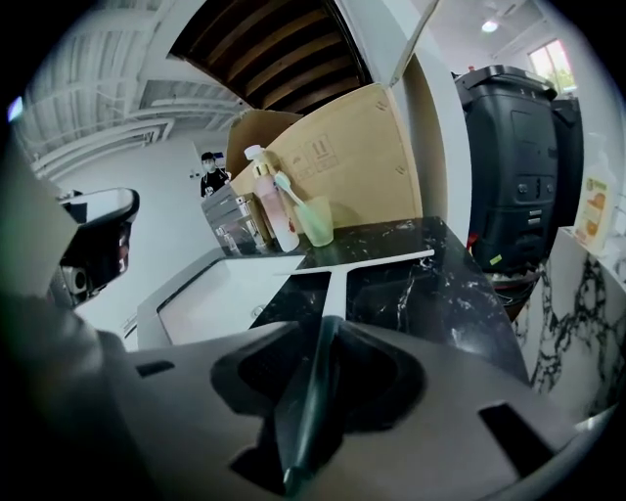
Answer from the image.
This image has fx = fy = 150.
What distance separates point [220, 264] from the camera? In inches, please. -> 20.9 in
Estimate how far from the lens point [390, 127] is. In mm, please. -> 205 mm
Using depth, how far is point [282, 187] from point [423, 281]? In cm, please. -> 25.8 cm
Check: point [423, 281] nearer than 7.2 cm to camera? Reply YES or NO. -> NO
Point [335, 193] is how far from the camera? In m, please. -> 0.332 m
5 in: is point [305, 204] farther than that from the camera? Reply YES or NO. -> YES
